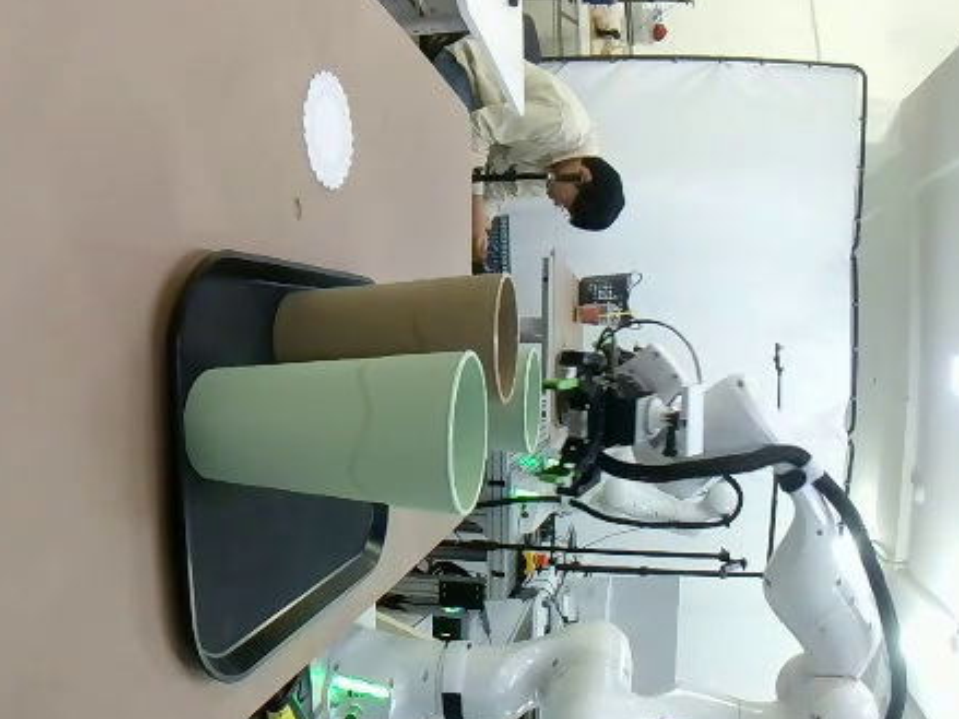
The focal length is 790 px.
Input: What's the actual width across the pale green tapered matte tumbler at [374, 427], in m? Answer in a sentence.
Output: The estimated width of the pale green tapered matte tumbler at [374, 427] is 0.068 m.
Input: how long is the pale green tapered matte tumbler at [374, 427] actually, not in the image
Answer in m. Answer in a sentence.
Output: At full length, the pale green tapered matte tumbler at [374, 427] measures close to 0.163 m.
